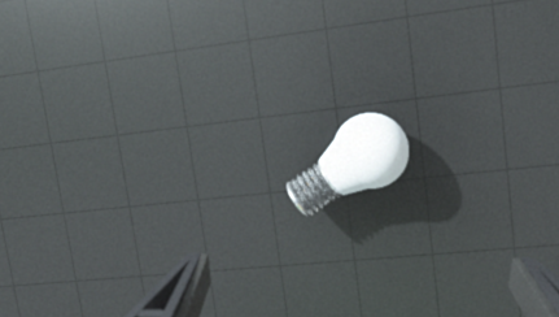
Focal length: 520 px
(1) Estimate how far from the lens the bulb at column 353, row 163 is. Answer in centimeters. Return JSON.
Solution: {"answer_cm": 16.0}
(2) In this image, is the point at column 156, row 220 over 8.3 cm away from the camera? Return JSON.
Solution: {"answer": true}
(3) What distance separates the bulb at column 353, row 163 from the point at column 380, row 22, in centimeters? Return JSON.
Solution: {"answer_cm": 5.0}
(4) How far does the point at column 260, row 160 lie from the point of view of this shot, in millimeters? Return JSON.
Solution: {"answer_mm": 189}
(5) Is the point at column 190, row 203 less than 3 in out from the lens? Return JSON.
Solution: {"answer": false}
